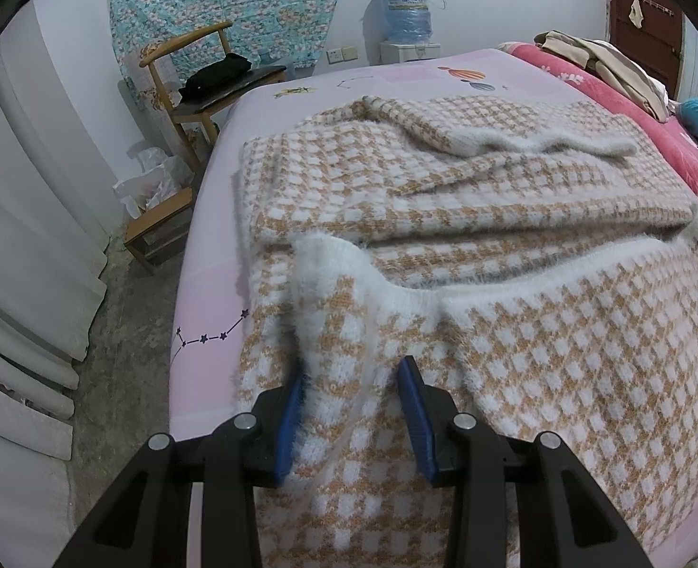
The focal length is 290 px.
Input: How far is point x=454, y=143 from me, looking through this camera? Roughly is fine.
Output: 16 cm
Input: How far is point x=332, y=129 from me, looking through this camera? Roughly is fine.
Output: 19 cm
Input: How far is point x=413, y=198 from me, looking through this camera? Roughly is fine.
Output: 15 cm
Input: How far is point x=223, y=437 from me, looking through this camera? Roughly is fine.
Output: 7 cm
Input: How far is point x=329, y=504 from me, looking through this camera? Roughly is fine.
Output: 9 cm
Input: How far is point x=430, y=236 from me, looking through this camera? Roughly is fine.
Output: 14 cm
